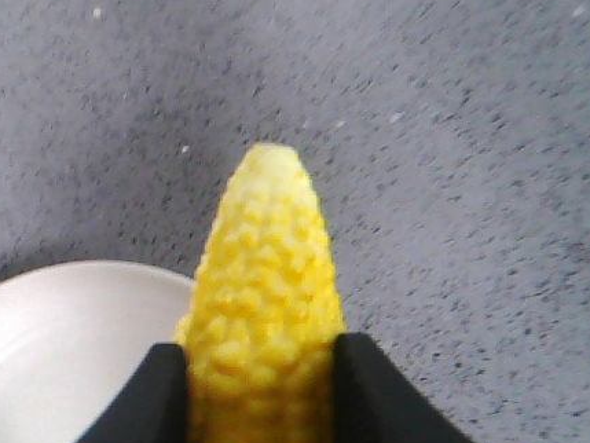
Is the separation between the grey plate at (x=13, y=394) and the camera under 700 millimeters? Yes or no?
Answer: yes
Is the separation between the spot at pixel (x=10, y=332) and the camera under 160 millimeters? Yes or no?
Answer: no
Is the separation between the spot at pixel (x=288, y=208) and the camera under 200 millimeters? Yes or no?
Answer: yes
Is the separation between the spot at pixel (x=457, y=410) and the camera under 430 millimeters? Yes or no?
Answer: yes
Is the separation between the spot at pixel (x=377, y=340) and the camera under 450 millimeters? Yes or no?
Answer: yes
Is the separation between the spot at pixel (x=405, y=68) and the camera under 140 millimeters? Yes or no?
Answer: no
